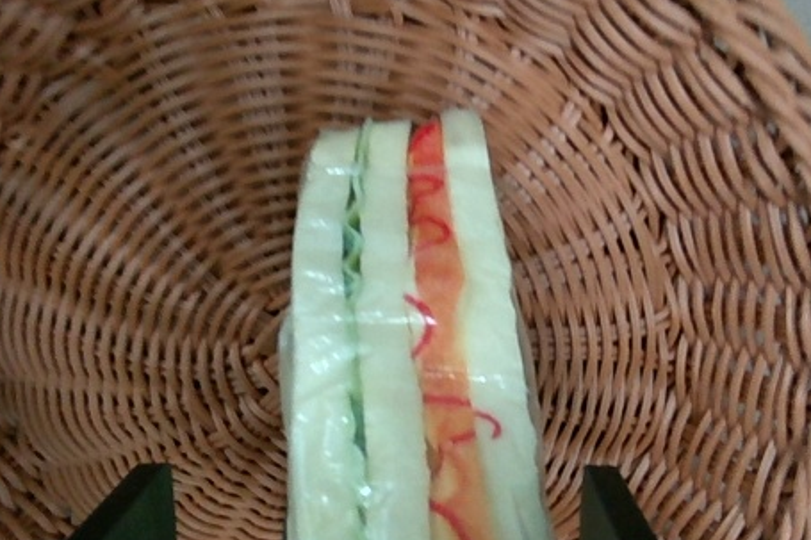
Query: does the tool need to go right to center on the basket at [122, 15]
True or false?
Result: False.
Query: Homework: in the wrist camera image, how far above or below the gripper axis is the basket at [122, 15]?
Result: Go 11.2 centimeters up.
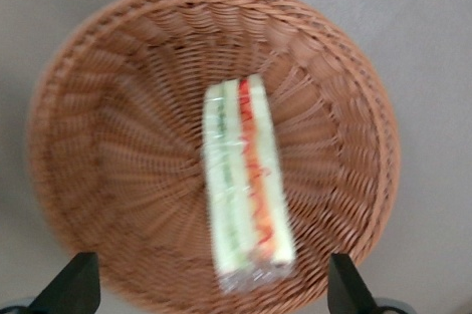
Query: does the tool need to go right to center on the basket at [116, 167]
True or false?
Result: False.
